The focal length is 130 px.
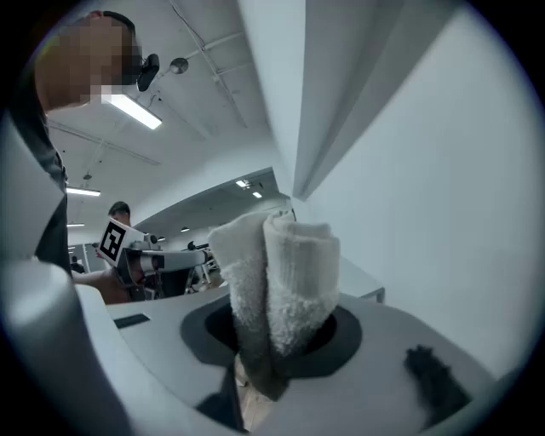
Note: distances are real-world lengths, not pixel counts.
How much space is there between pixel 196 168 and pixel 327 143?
2.887 meters

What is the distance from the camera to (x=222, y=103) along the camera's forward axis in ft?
5.744

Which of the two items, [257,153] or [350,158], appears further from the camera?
[257,153]

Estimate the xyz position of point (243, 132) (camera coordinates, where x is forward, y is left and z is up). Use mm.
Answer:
(2320, 621, 1795)

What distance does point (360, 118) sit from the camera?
321mm

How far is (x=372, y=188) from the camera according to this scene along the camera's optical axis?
40.8 cm

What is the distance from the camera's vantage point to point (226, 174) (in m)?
2.386

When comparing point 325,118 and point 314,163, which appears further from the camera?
point 314,163

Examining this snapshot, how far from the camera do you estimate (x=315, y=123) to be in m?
0.472

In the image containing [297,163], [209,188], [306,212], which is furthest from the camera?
[209,188]

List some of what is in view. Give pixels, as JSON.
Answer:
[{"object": "cloth", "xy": [277, 273]}]

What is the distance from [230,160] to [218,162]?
285mm

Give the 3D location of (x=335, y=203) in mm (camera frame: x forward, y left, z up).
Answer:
(864, -443, 116)

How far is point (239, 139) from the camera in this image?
2.337 metres

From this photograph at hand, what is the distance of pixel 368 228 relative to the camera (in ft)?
1.672

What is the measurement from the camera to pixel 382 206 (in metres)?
0.376

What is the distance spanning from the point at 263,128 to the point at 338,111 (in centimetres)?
234.6

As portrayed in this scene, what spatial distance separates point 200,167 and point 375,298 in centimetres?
329.3
